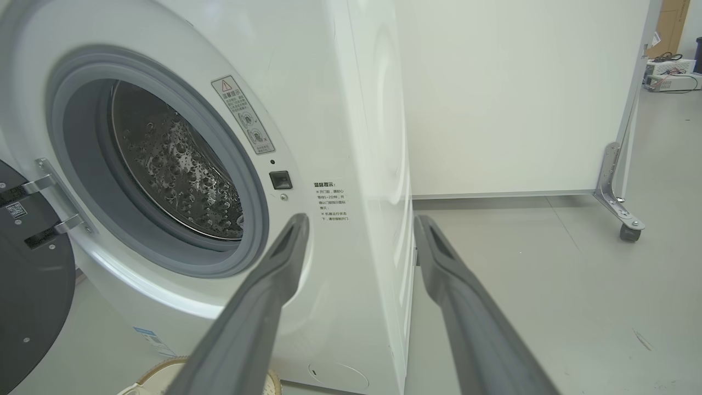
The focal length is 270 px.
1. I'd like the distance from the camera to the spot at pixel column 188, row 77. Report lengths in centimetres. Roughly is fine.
25 centimetres
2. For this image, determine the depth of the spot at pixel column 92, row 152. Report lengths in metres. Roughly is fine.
0.38 metres
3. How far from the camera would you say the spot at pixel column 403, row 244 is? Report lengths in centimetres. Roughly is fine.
53 centimetres
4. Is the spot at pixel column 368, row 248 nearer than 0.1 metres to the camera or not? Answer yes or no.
No
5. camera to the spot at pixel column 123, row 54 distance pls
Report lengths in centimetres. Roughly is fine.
26 centimetres
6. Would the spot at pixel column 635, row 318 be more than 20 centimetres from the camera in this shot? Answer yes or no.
Yes
